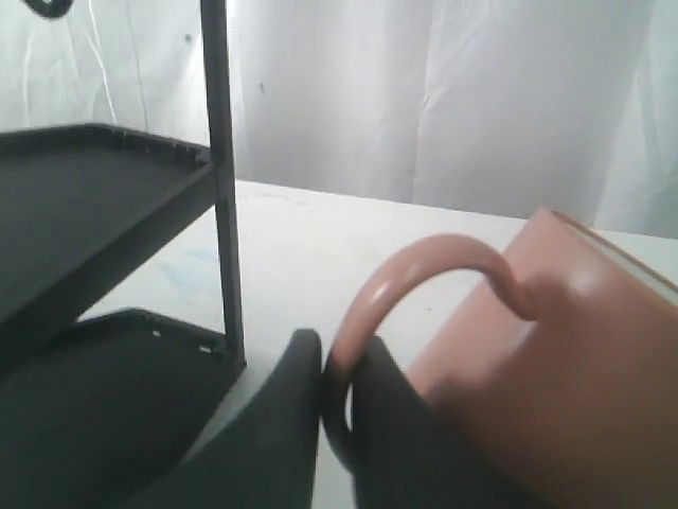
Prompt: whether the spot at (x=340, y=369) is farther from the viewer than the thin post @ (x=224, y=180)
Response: no

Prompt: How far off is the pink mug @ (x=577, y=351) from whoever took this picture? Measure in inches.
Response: 4.0 inches from the camera.

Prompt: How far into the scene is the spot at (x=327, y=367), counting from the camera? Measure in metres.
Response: I'd estimate 0.099 metres.

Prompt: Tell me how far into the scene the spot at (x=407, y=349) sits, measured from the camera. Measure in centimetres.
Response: Looks like 45.0 centimetres.

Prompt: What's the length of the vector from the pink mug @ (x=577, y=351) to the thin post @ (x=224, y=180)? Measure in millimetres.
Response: Estimated: 253 millimetres.

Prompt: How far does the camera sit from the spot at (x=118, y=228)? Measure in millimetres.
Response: Looks like 250 millimetres.

